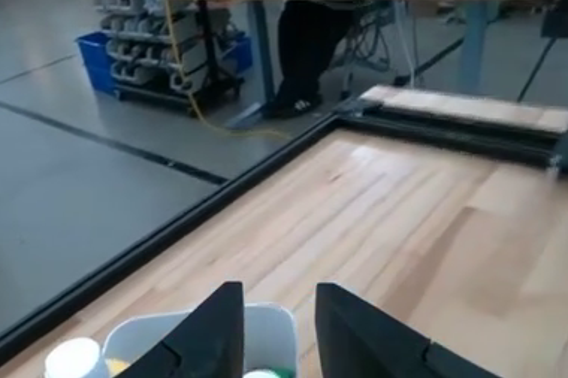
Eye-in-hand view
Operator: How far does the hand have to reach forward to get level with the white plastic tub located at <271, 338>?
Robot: 21.1 centimeters
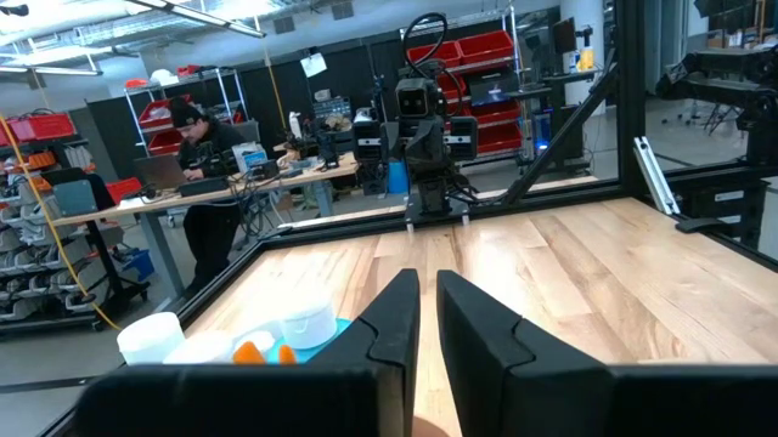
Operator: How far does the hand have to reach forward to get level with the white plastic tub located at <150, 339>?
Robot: 6.5 centimeters
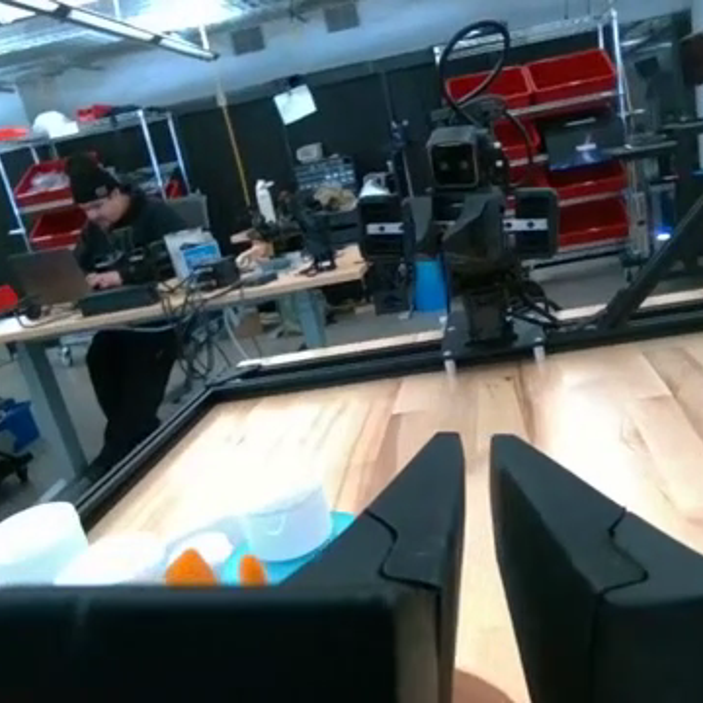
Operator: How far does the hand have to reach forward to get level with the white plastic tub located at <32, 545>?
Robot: 6.5 centimeters
